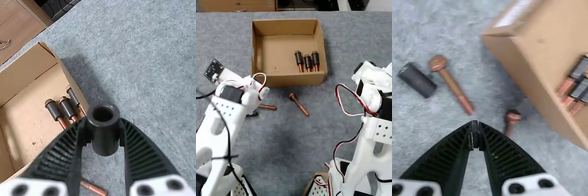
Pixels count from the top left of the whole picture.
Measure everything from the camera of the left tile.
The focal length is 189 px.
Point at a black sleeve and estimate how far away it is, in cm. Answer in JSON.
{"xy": [104, 140], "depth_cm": 12.1}
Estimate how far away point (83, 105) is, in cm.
29.1
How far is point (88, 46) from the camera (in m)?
0.37
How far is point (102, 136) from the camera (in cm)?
11.8
